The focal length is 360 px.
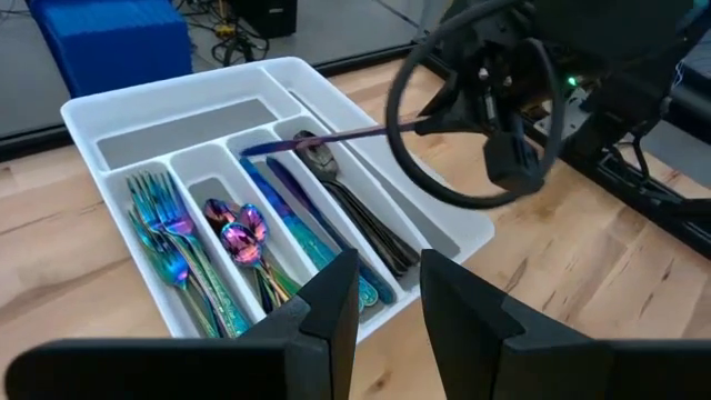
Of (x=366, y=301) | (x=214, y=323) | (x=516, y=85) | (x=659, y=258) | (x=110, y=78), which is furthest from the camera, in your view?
(x=110, y=78)

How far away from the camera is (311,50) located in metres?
2.410

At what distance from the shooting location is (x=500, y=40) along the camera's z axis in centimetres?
23.1

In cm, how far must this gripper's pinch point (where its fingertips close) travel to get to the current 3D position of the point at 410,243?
28.3

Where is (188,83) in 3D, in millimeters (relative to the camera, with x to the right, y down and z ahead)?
(-210, -148, 441)

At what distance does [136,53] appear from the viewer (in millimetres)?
1280

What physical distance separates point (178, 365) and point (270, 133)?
410mm

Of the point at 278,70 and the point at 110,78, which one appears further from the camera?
the point at 110,78

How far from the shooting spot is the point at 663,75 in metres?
0.433

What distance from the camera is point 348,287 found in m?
0.079

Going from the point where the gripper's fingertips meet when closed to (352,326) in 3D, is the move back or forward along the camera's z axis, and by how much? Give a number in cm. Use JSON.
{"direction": "back", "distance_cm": 2.4}

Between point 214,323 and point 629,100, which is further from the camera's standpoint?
point 629,100

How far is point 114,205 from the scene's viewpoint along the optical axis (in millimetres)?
316

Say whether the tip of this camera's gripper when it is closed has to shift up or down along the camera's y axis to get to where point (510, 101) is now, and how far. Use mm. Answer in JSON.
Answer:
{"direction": "up", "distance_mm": 95}

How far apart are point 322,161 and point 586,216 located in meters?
0.370

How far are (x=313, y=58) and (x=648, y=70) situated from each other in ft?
7.127

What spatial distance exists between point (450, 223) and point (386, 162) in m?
0.109

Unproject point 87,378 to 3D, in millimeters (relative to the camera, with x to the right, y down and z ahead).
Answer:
(-27, 17, 36)

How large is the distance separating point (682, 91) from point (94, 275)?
990 millimetres

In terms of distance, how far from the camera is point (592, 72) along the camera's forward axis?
0.228m

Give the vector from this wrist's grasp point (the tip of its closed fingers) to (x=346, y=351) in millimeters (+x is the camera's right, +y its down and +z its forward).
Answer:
(-13, 13, -33)

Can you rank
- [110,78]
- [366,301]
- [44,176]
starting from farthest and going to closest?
1. [110,78]
2. [44,176]
3. [366,301]

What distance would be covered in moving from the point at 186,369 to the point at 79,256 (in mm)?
378

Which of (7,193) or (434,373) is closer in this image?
(434,373)

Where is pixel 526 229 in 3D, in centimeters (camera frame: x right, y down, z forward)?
(21.2, 3.3, 45.4)

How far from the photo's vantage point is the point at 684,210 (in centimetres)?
49.0

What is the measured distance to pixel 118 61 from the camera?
4.161 feet
